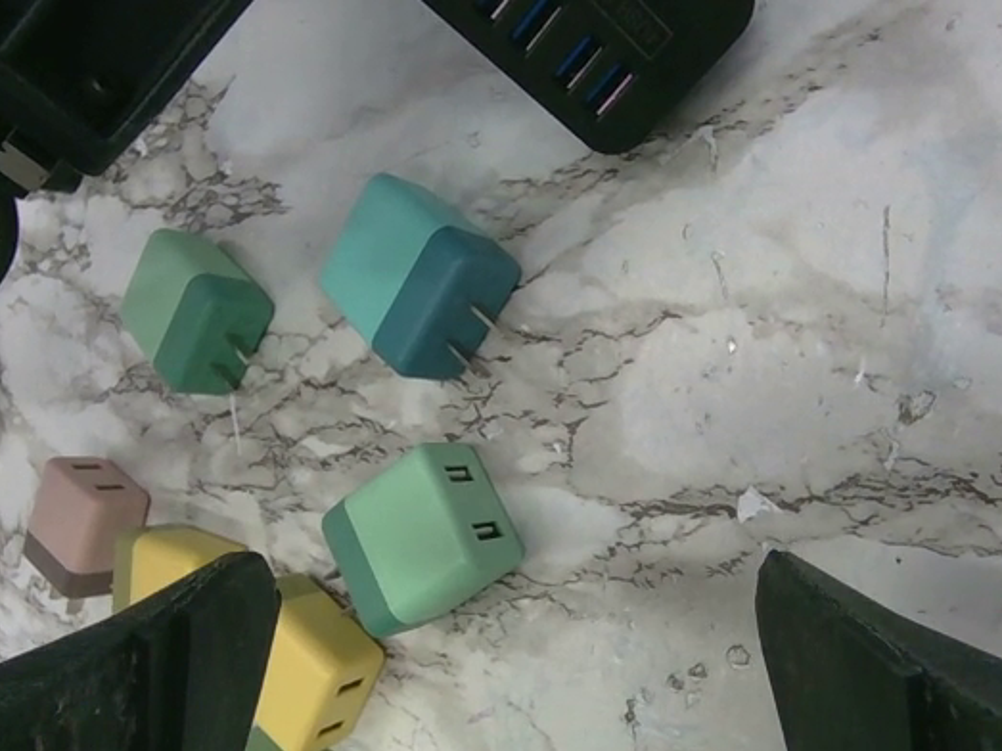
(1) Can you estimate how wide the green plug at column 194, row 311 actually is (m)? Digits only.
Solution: 0.050
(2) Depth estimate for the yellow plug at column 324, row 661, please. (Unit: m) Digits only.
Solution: 0.251
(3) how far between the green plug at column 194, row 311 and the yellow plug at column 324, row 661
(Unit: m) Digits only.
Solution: 0.122
